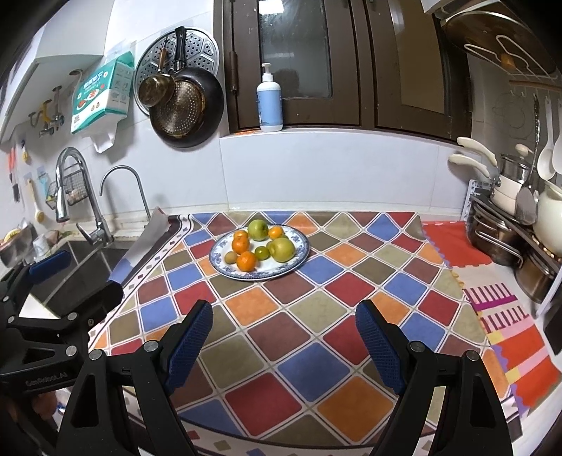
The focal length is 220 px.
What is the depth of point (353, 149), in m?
0.487
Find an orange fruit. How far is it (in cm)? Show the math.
Pixel: (246, 262)
Edges: (243, 271), (249, 251)
Size in pixels = √((249 − 243)² + (271 − 251)²) = 21 px
Real size ≈ 4.0 cm
Distance = focal length × real size / size in pixels = 220 × 4.0 / 21 = 41.9 cm
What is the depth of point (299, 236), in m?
0.507
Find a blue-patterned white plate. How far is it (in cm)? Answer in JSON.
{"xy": [268, 268], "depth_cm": 42.8}
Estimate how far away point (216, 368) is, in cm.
24.4
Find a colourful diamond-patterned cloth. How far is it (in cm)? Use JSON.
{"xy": [283, 369], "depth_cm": 24.4}
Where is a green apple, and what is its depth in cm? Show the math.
Pixel: (258, 230)
Edges: (257, 219), (257, 240)
Size in pixels = 240 − 219 = 21 px
Real size ≈ 5.1 cm
Distance = focal length × real size / size in pixels = 220 × 5.1 / 21 = 53.4 cm
